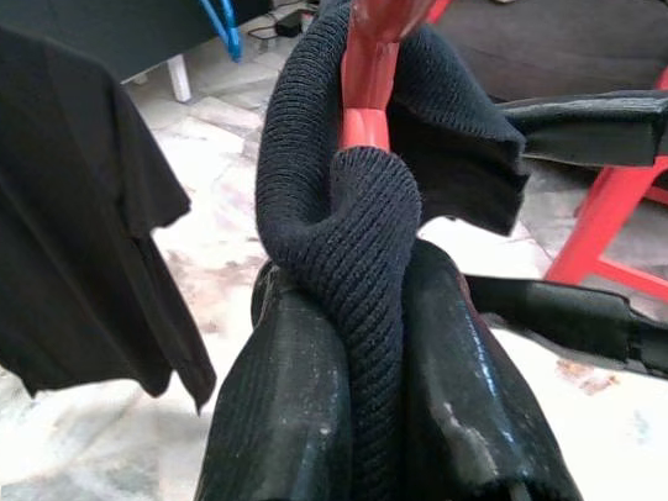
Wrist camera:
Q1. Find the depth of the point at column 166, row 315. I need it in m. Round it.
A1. 0.61 meters

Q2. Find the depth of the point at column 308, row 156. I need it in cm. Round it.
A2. 9 centimeters

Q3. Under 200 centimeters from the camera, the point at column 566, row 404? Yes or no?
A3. yes

